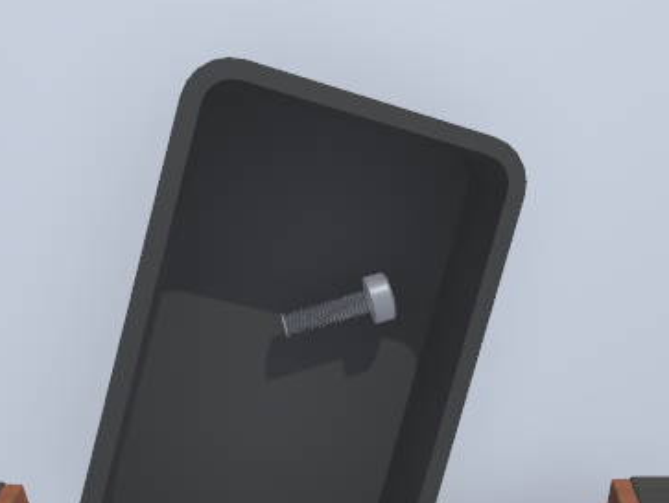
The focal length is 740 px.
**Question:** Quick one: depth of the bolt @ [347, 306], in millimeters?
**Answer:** Approximately 232 millimeters.

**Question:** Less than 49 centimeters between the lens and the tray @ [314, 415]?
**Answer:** Yes.

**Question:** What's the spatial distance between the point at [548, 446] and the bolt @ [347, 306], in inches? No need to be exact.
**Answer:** Approximately 4 inches.

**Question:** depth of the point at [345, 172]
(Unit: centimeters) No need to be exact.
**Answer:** Approximately 24 centimeters.

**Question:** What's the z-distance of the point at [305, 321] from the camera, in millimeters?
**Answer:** Approximately 230 millimeters.

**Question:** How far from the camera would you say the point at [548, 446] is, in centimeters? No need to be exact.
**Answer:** Approximately 26 centimeters.

